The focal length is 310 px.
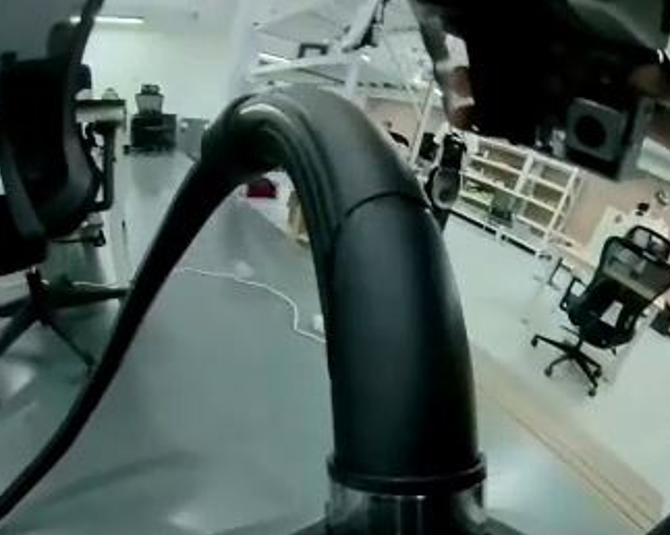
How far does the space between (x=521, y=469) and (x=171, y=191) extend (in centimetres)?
357.4

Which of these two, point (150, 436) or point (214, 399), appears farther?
point (214, 399)

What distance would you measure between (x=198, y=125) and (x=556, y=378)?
23.327ft

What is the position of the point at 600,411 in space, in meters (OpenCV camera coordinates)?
(1.938, 0.961, 1.614)

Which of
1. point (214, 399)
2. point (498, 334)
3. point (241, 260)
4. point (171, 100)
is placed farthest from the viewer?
point (171, 100)

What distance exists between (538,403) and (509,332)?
1084 mm

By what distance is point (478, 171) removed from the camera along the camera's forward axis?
269.95 inches

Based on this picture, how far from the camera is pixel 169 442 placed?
0.714 metres

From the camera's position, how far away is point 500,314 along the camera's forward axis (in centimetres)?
278.6

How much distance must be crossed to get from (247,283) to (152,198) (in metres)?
1.949

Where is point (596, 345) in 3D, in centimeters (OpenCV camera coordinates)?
(190.5, 47.0, 176.8)

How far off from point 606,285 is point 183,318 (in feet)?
8.355

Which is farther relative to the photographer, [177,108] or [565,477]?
[177,108]

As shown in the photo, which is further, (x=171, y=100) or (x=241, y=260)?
(x=171, y=100)

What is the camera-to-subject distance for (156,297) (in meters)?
1.338

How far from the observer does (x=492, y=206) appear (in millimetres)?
6280

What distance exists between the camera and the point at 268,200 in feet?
12.768

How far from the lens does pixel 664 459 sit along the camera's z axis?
118.1cm

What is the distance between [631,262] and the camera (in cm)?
154.4

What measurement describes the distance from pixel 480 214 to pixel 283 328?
6370 mm

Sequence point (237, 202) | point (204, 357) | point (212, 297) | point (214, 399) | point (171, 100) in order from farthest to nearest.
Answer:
point (171, 100)
point (237, 202)
point (212, 297)
point (204, 357)
point (214, 399)

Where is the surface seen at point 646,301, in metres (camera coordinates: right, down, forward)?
(2.097, 0.090, 1.528)

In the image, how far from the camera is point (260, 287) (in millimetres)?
1560
